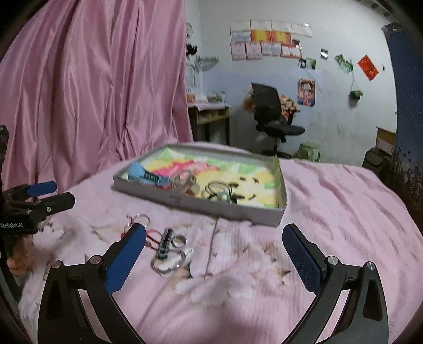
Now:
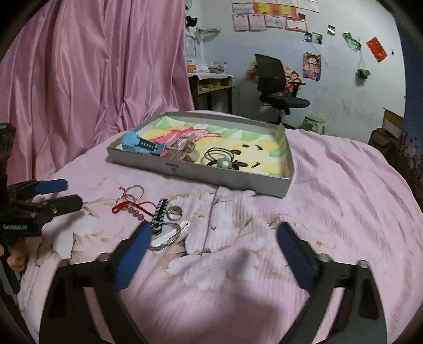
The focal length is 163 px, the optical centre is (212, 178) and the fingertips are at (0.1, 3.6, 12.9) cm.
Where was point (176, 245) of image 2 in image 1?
[182, 269]
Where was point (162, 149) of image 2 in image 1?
[166, 182]
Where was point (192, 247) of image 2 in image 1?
[196, 271]
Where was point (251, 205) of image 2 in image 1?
[248, 234]
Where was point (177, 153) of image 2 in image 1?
[180, 187]
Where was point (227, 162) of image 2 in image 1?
[226, 195]
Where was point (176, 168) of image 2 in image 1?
[180, 201]
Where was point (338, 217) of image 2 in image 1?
[329, 240]
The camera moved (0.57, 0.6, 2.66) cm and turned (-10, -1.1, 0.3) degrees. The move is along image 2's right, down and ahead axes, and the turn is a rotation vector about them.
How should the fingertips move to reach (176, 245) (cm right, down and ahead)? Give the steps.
In image 1: (182, 269)
Lens distortion: too large to triangulate
Depth by eye ≈ 15.5 cm
Right of the camera ≈ -3.8 cm
Down from the camera ≈ 6.9 cm
Offset = (right, down, depth) − fingertips = (-3.8, 6.9, 15.5) − (0.1, 3.6, 12.9) = (-3.9, 3.3, 2.6) cm
Is that point where the fingertips would close? no
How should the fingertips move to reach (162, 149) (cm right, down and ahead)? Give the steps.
In image 1: (166, 182)
Lens distortion: small
Corrected for the turn = (166, 182) rotated by (10, 1.1, -0.3) degrees = (169, 154)
Parallax in x = 169 − 162 = 7 px, too small to triangulate
Depth by eye ≈ 26.8 cm
Right of the camera ≈ -8.6 cm
Down from the camera ≈ -5.0 cm
Offset = (right, down, depth) − fingertips = (-8.6, -5.0, 26.8) − (0.1, 3.6, 12.9) = (-8.7, -8.6, 13.9) cm
Is that point where the fingertips would close? no
